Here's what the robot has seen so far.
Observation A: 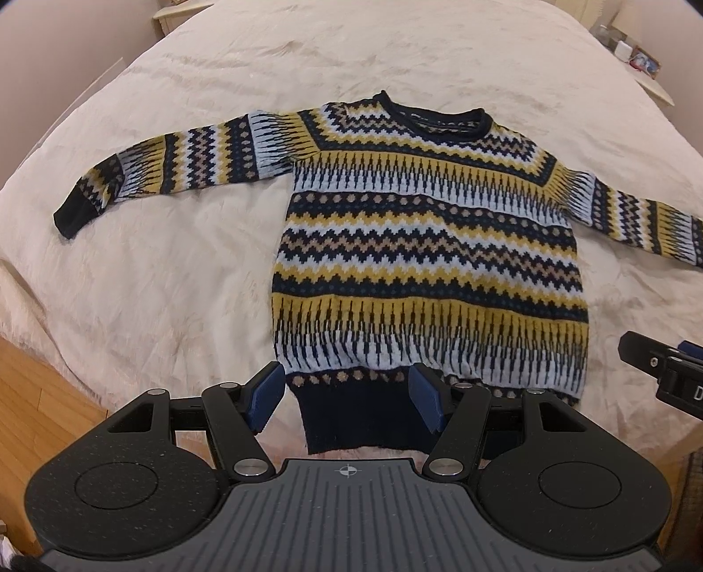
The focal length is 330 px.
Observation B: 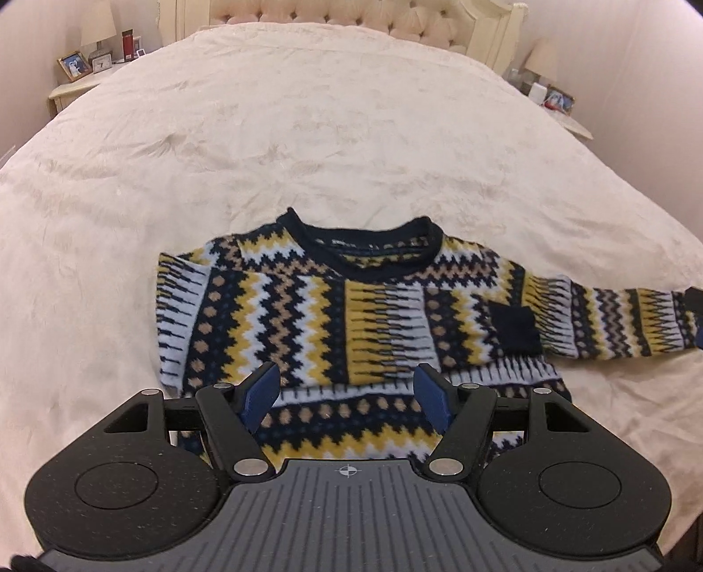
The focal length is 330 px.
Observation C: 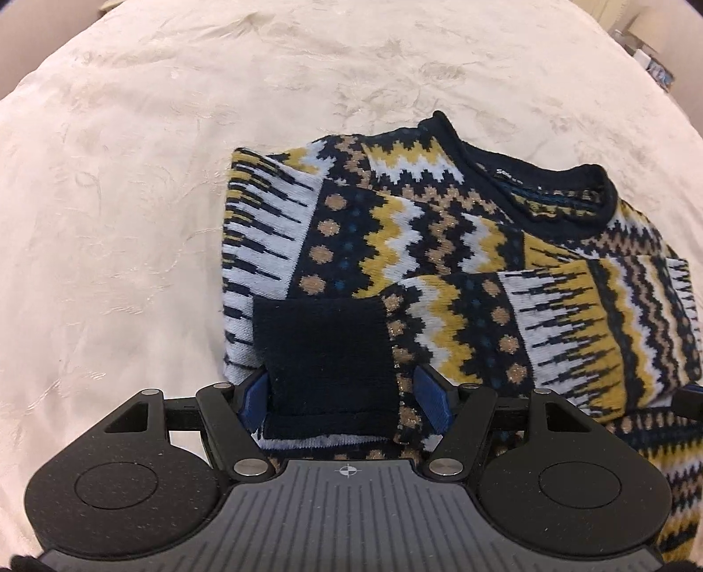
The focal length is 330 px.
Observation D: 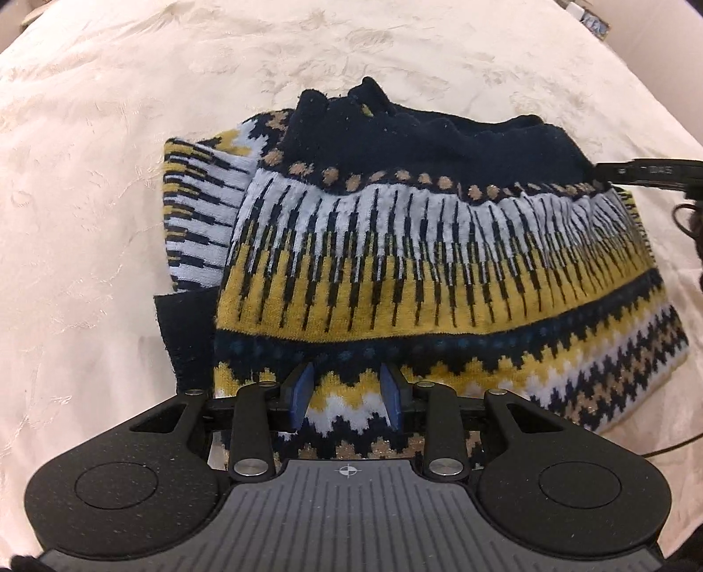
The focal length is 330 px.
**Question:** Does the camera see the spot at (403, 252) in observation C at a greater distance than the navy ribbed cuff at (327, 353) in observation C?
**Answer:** yes

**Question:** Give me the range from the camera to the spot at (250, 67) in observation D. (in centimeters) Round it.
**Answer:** around 25 centimetres

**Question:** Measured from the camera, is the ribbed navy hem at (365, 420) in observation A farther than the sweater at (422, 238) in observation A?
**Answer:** no

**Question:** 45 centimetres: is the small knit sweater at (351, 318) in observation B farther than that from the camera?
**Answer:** no

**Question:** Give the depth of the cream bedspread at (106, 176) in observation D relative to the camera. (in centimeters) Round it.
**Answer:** around 18 centimetres

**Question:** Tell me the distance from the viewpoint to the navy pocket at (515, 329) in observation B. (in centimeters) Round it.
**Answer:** around 35 centimetres

